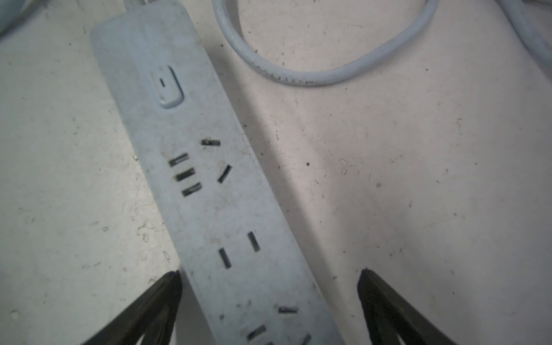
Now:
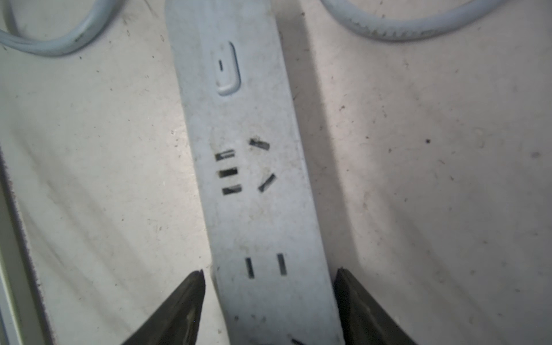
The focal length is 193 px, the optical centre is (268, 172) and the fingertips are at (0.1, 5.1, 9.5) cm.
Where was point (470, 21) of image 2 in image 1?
[339, 81]
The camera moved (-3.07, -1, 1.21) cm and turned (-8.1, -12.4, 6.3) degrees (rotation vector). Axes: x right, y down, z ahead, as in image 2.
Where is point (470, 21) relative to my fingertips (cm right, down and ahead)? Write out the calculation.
In image 1: (339, 81)
Lens distortion: small
Corrected for the turn = (339, 81) rotated by (8.1, 12.4, -6.3) degrees = (386, 20)
Disparity in x = 386 - 470 = -84 px
Pixels from centre = 386 - 268 = 118 px
Depth = (focal length * move right - pixels from centre * move ahead) / disparity = (193 * (-3.07) - 118 * 1.21) / (-84) = (-592.51 - 142.78) / (-84) = -735.29 / (-84) = 8.8 cm
Right of the camera ~ 9.2 cm
Down from the camera ~ -6.4 cm
Offset = (right, down, depth) - fingertips = (9.2, -6.4, 8.8) - (0.1, 5.1, 9.5) = (9.1, -11.5, -0.7) cm
Between the fingers? no
